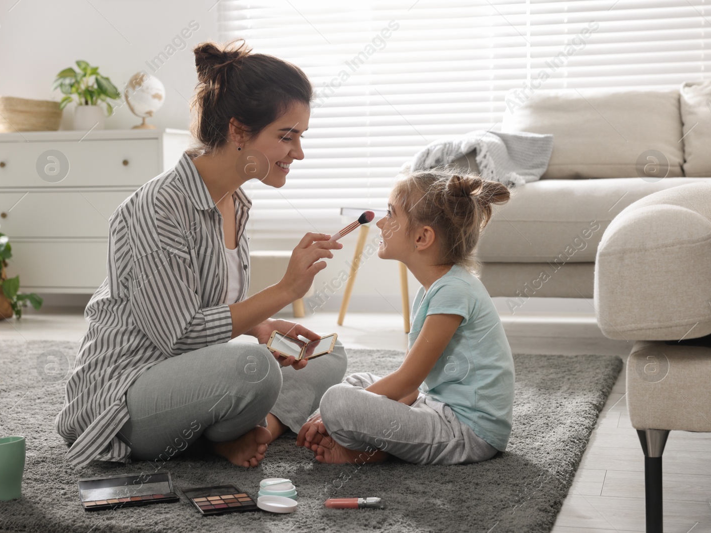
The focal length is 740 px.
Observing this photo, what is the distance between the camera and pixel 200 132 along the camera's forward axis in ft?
4.60

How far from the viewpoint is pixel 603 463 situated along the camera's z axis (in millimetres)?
1349

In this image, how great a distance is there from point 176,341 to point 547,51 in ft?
8.70

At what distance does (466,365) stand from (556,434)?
0.98ft

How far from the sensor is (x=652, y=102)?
2.87m

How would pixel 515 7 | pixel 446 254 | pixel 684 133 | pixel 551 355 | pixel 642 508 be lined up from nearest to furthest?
1. pixel 642 508
2. pixel 446 254
3. pixel 551 355
4. pixel 684 133
5. pixel 515 7

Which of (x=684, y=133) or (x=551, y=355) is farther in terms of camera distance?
(x=684, y=133)

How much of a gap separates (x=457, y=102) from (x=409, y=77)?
0.26 meters

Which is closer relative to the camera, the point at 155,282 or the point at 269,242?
the point at 155,282

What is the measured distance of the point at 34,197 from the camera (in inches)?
134

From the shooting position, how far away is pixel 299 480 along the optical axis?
125cm

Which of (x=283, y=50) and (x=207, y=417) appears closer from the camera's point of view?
(x=207, y=417)

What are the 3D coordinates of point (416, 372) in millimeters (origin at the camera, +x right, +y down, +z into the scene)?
(107, 185, 1290)

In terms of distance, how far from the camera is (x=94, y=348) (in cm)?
132

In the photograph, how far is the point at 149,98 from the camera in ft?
11.4

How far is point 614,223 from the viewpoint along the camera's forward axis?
3.44 ft

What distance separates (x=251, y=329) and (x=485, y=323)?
18.9 inches

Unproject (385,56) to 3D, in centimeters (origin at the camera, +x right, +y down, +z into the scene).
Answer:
(14, -101, 356)

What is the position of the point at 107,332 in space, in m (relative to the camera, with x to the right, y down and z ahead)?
(-0.44, 0.12, 1.32)

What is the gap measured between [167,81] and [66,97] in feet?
1.60

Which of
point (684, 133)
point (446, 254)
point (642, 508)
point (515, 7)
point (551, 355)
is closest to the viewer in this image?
point (642, 508)

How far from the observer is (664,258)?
37.1 inches

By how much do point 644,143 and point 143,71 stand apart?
2.40m
